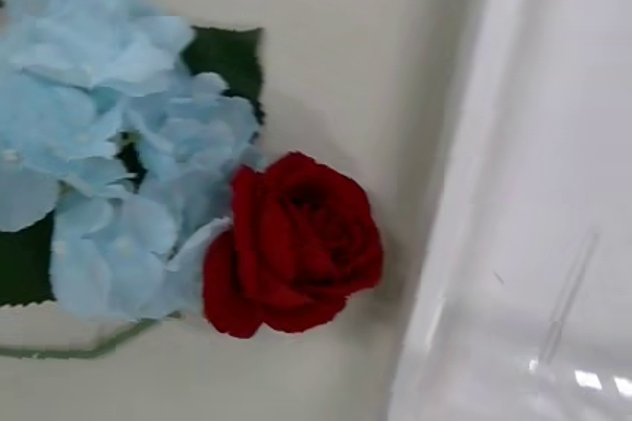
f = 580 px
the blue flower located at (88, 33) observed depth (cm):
23.4
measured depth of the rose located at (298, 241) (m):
0.248
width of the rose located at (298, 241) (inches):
3.1
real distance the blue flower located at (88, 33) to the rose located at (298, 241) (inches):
4.8
